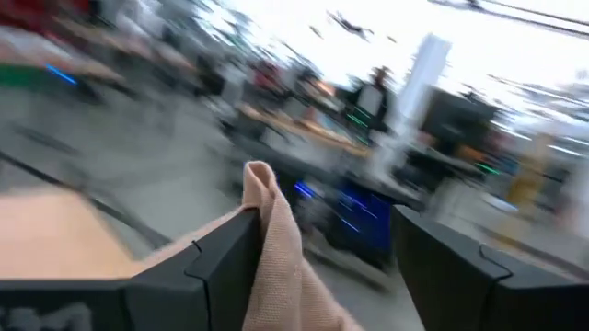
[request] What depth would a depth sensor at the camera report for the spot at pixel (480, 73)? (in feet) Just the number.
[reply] 10.2
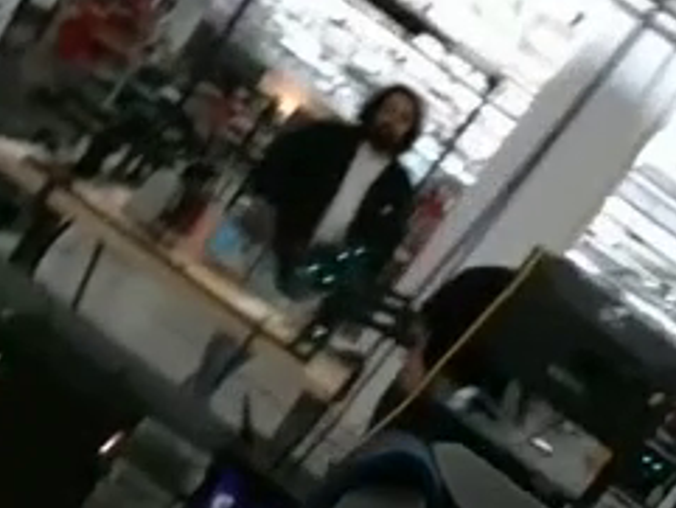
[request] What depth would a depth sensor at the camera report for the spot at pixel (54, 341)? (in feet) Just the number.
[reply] 7.8
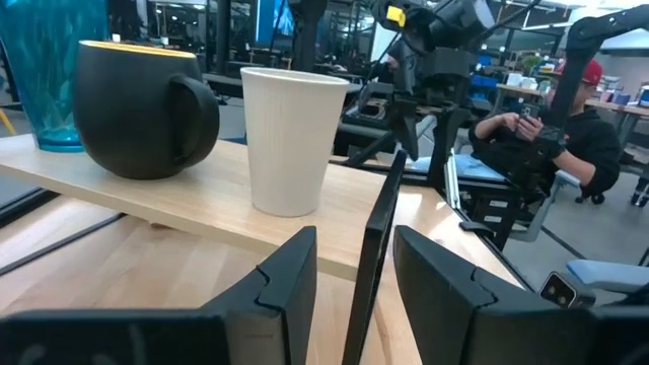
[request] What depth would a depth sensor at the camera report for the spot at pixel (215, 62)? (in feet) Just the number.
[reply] 3.9
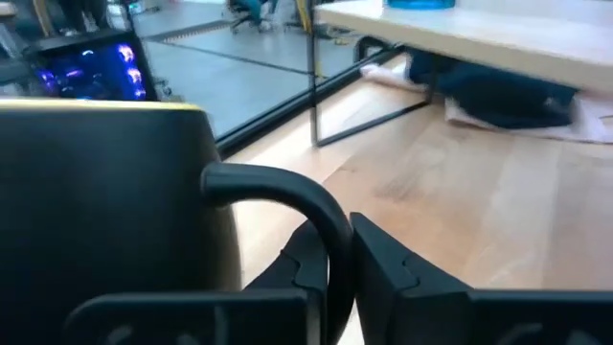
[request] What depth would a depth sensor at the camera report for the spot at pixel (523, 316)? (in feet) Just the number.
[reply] 0.1
